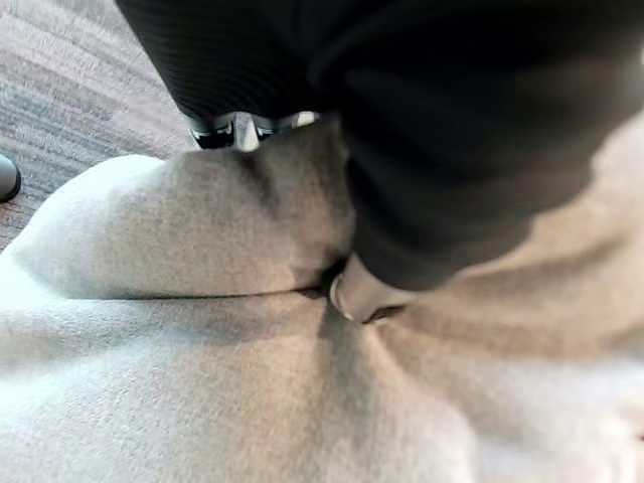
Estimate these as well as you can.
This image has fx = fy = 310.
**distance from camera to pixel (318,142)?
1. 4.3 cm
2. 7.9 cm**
2

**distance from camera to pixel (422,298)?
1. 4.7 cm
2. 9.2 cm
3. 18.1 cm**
2

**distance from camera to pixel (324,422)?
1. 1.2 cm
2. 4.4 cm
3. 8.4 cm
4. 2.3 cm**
3

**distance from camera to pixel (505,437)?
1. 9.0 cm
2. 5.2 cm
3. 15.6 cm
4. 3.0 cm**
1

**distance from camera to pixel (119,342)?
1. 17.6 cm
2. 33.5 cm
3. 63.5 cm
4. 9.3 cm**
4

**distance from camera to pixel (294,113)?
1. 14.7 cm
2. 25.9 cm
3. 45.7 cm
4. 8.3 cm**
4

